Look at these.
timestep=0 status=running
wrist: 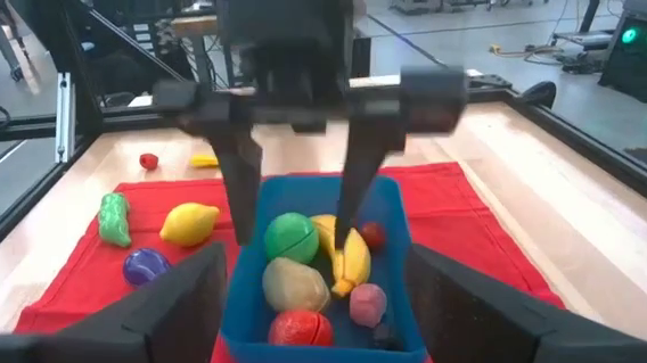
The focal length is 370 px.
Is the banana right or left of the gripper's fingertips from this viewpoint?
right
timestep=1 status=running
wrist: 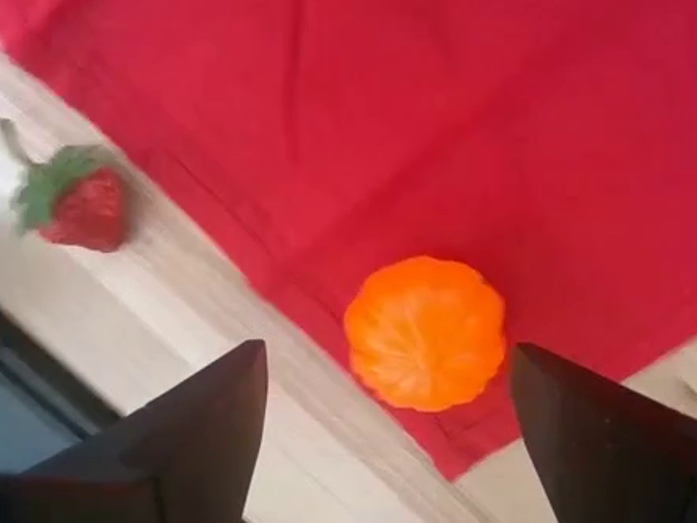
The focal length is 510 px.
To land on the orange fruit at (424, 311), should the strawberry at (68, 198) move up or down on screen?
down
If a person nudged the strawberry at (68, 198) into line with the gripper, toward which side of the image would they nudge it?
right
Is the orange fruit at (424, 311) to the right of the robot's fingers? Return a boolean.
true
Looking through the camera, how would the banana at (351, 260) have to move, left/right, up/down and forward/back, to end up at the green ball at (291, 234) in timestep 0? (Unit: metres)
left 0.050, up 0.020 and forward 0.009
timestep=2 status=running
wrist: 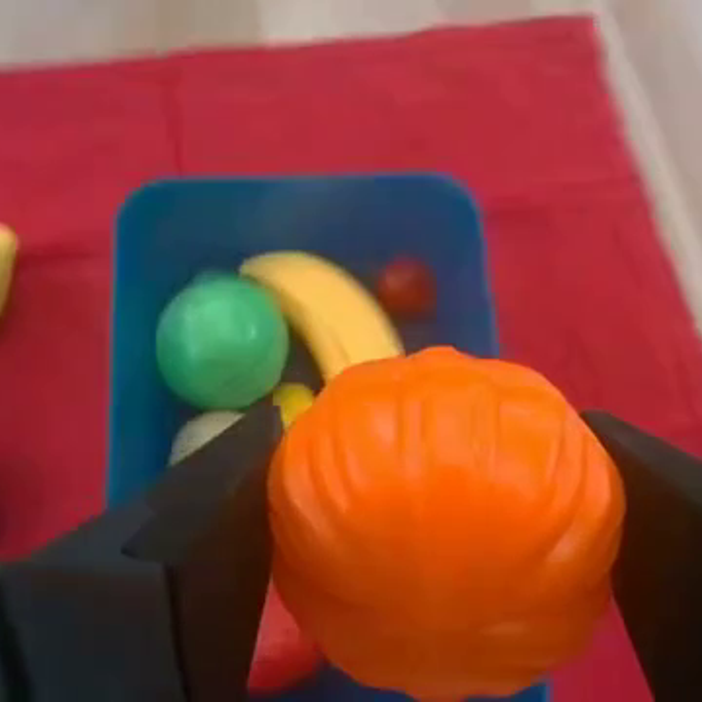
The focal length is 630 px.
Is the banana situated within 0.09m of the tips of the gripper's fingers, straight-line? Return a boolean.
false
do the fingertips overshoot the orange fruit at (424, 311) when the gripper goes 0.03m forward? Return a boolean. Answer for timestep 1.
false
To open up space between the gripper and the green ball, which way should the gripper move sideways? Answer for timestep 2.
right
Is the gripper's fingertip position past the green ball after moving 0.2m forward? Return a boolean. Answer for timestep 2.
true
